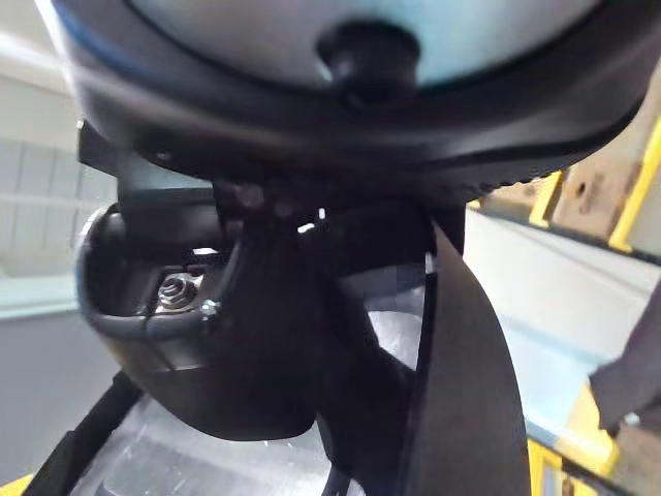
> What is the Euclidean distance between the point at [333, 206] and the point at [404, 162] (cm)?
2.5cm
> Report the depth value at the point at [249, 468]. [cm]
11.7cm
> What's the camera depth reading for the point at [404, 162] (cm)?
6.0cm
